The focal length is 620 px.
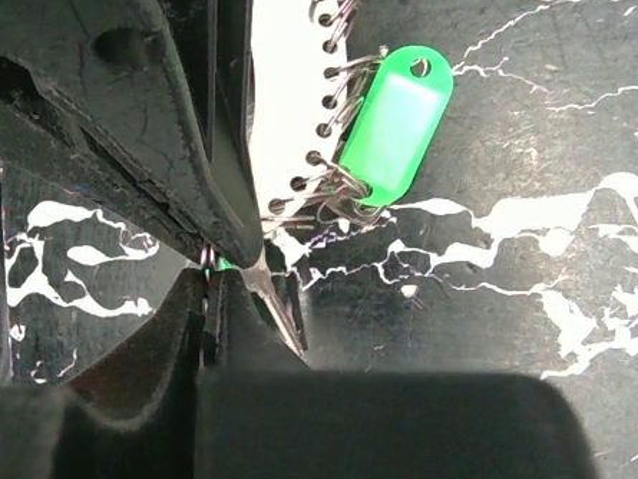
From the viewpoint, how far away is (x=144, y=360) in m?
0.086

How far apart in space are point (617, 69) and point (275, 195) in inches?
3.90

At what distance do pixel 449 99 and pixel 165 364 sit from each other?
131 millimetres

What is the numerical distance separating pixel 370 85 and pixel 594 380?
0.106m

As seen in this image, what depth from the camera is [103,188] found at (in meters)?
0.104

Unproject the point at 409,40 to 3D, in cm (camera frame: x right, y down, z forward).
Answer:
(2.6, -5.9, 18.5)

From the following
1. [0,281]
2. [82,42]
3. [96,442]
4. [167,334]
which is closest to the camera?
[96,442]

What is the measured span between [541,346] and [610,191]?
4.8 cm

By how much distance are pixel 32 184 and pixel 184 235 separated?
0.376ft

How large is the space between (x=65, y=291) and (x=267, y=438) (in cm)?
20.4

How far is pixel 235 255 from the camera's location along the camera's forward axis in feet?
0.446

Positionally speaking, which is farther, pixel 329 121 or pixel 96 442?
pixel 329 121

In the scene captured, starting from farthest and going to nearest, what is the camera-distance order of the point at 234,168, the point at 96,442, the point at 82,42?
the point at 234,168 → the point at 82,42 → the point at 96,442

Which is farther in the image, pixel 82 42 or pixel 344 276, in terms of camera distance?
pixel 344 276

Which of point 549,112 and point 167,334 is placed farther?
point 549,112

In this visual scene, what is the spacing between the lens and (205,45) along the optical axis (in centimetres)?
10.7

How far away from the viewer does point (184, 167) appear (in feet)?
0.329

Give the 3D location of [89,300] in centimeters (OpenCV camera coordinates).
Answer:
(-8.2, 2.2, 21.5)

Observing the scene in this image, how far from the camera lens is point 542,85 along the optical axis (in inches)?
7.13

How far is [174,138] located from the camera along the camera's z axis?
93mm

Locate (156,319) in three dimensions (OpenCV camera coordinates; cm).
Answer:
(-2.8, 1.4, 10.6)

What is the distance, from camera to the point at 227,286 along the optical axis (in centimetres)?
12.5

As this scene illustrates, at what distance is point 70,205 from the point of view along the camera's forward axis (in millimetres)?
211
